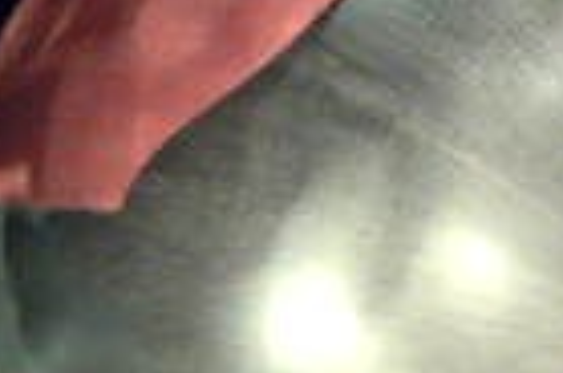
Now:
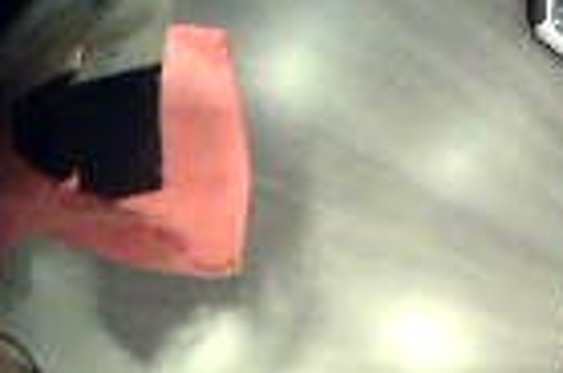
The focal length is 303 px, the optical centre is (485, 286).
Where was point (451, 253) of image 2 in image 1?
out of view
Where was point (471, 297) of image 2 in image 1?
out of view
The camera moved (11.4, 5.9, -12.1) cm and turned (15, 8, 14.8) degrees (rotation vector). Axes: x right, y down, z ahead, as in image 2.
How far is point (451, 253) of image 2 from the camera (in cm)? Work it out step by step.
In image 1: out of view, so can't triangulate
Depth by eye ≈ 36.1 cm
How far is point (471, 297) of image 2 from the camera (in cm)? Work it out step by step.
In image 1: out of view, so can't triangulate
Depth by eye ≈ 38.7 cm
